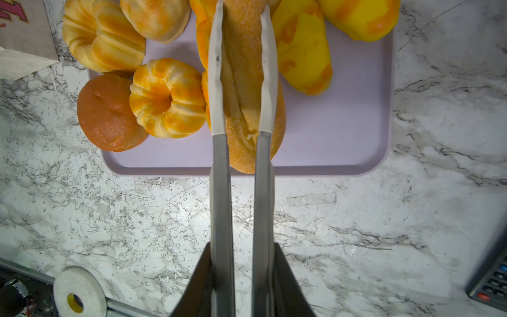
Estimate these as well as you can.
In this picture, the lilac tray at (x=337, y=140) is positioned, with respect to the tape roll at (x=80, y=298), to the right.
toward the lilac tray at (x=337, y=140), the camera-relative depth direction for the tape roll at (x=80, y=298): closer
The answer for where the lilac tray at (x=337, y=140) is vertically in the image relative to the tape roll at (x=80, y=298) is up.
